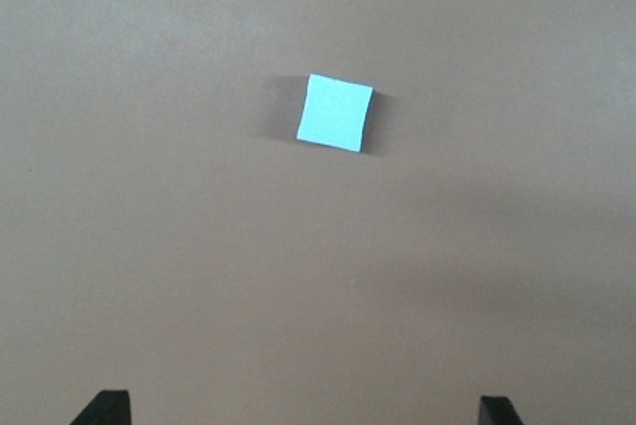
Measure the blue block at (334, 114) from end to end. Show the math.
Actual size ≈ 5.9 cm
Endpoints: (327, 146), (342, 82)
Apparent size = √((342 - 327)² + (146 - 82)²) = 66 px
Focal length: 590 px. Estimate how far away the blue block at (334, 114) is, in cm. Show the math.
Distance = focal length × actual size / apparent size = 590 × 5.9 / 66 = 52.7 cm
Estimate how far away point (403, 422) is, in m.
0.654
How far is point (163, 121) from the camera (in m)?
0.599
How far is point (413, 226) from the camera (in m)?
0.618
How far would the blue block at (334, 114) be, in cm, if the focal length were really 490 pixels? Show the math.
Distance = focal length × actual size / apparent size = 490 × 5.9 / 66 = 43.8 cm
